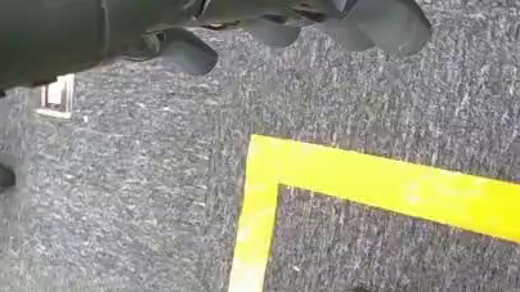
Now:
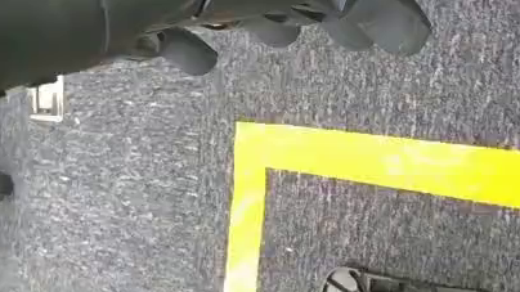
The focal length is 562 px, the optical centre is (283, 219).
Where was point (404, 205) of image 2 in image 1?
[420, 233]
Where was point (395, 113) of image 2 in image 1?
[417, 140]
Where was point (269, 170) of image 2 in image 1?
[282, 186]
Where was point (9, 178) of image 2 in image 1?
[11, 171]
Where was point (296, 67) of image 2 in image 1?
[317, 84]
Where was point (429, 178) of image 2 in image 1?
[447, 208]
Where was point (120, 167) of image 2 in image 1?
[127, 170]
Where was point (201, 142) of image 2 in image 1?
[213, 151]
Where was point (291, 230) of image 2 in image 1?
[300, 249]
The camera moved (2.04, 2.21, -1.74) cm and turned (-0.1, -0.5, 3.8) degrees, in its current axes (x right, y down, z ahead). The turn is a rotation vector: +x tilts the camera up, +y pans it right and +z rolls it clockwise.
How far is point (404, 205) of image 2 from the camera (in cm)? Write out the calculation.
In image 1: (420, 233)
Lens distortion: small
Without the rotation = (420, 233) rotated by (0.1, 0.5, -3.8) degrees = (426, 223)
Disparity in x = 426 - 404 = 22 px
Pixels from centre = 426 - 283 = 143 px
Depth = (focal length * move right - pixels from centre * move ahead) / disparity = (562 * 2.04 - 143 * (-1.74)) / 22 = (1146.48 - (-248.82)) / 22 = 1395.3 / 22 = 63.4 cm
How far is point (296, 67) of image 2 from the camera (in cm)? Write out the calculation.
In image 1: (317, 84)
Lens distortion: small
Without the rotation = (317, 84) rotated by (0.1, 0.5, -3.8) degrees = (313, 81)
Disparity in x = 313 - 296 = 17 px
Pixels from centre = 313 - 283 = 30 px
Depth = (focal length * move right - pixels from centre * move ahead) / disparity = (562 * 2.04 - 30 * (-1.74)) / 17 = (1146.48 - (-52.2)) / 17 = 1198.68 / 17 = 70.5 cm
